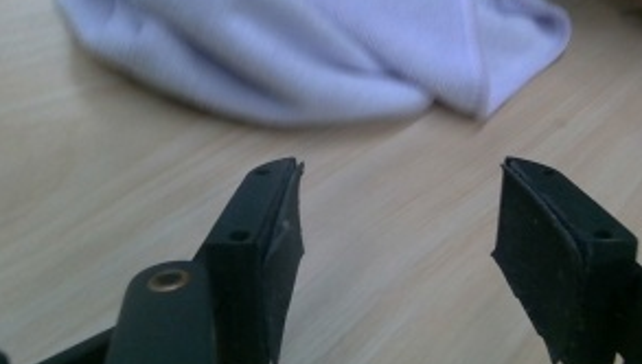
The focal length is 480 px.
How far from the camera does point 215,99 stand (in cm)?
17.5

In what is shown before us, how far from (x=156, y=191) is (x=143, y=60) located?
5.0cm

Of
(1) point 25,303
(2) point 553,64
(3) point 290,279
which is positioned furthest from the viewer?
(2) point 553,64

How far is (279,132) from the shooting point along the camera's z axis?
0.591 ft

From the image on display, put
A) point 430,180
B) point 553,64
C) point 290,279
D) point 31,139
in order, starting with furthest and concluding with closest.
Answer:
point 553,64
point 430,180
point 31,139
point 290,279

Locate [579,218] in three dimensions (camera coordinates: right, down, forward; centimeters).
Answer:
(4.3, 0.6, 7.6)

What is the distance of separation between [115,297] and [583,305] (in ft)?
0.389

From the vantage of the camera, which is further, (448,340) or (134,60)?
(134,60)

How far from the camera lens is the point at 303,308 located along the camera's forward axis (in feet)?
0.476

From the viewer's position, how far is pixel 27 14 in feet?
0.614

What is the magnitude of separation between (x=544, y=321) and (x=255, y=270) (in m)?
0.052

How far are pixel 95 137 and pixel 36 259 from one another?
44mm

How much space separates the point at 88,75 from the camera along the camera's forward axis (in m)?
0.177

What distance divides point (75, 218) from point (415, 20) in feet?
0.514

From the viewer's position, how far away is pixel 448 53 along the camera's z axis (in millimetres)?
207

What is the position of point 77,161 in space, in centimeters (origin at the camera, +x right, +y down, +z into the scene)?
(-7.8, -0.7, 15.8)

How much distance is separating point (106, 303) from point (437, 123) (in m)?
0.138

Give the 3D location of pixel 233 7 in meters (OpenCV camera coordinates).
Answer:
(-0.032, -0.064, 0.175)

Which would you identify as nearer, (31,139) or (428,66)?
(31,139)

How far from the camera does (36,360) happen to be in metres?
0.126

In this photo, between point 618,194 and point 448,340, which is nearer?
point 448,340

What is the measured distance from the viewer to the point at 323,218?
0.164 meters

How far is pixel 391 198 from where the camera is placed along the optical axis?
6.82 inches
